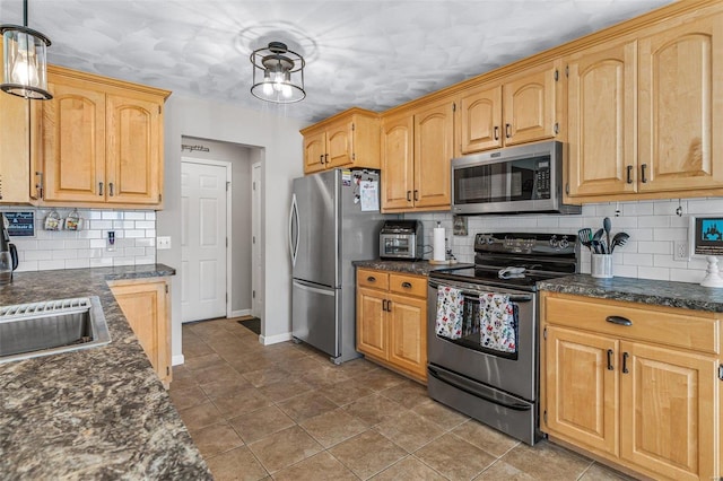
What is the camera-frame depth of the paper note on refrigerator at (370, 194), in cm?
363.3
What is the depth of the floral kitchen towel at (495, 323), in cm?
227.3
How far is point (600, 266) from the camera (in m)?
2.316
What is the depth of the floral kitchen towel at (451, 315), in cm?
256.6
